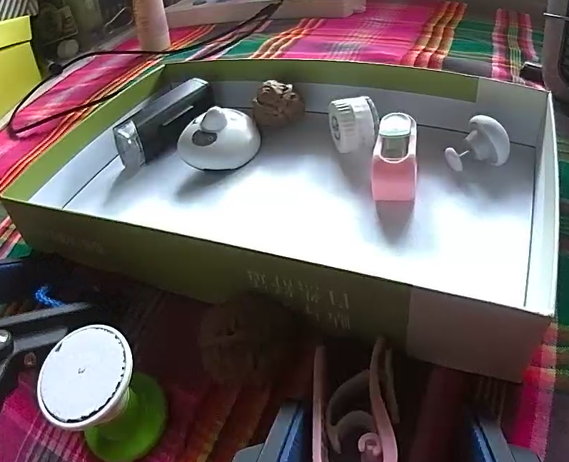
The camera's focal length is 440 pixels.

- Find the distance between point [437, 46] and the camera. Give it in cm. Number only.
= 33.8
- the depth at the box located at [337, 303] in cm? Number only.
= 12.3
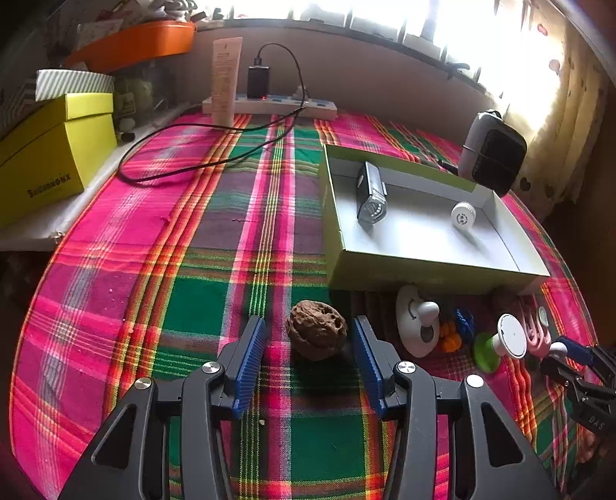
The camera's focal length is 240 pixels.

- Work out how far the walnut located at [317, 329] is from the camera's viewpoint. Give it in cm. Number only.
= 10.4
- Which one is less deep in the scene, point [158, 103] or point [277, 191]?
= point [277, 191]
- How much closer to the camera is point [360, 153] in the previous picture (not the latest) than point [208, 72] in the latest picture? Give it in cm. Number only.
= 17.1
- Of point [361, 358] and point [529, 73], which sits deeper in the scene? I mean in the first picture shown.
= point [529, 73]
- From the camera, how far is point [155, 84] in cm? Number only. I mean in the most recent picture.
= 29.1
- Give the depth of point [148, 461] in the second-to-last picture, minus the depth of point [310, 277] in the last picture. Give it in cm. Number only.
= -3.2
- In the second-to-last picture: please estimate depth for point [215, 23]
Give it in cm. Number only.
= 49.0
